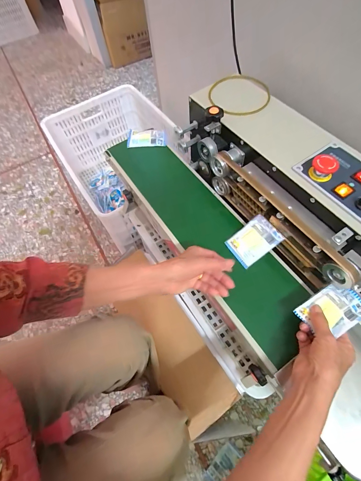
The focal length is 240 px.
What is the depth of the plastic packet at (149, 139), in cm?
64.1
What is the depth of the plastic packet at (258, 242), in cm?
46.4
